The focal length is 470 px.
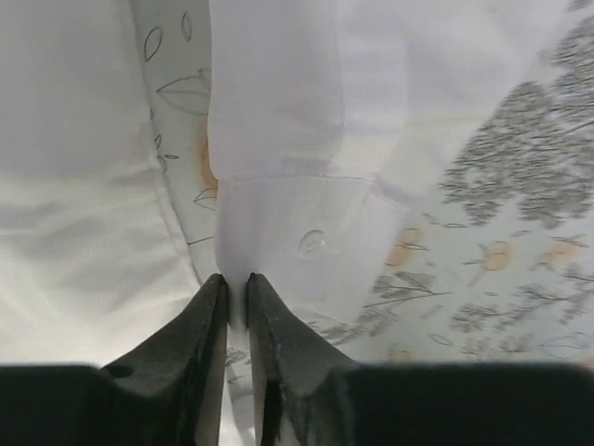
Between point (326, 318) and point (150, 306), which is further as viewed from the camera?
point (326, 318)

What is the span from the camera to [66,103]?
0.153 m

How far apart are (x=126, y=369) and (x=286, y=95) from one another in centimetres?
13.0

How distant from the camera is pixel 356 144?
0.627 ft

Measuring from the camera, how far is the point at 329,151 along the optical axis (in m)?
0.192

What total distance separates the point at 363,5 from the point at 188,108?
2.81 inches

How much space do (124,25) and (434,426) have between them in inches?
6.17

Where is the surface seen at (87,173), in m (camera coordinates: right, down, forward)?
(-0.078, -0.019, 0.168)

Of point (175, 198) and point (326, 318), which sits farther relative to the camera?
point (326, 318)

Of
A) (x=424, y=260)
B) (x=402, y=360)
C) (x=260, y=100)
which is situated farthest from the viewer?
(x=402, y=360)

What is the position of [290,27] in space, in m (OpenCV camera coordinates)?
(-0.003, -0.069, 0.168)

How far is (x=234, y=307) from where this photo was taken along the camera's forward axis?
0.155 m

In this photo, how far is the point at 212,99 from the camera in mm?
172

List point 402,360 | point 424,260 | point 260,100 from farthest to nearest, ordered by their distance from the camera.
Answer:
point 402,360 → point 424,260 → point 260,100

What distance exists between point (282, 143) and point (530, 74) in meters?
0.097

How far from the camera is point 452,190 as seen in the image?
0.205 metres

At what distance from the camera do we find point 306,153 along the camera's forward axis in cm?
19.1

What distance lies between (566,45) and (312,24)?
0.096 meters

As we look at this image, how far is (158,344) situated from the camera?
8.7 centimetres

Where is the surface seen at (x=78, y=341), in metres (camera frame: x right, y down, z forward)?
(-0.091, 0.049, 0.186)

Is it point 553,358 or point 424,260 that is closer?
point 424,260

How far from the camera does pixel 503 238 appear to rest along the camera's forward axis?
219mm

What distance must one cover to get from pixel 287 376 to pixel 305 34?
133 millimetres
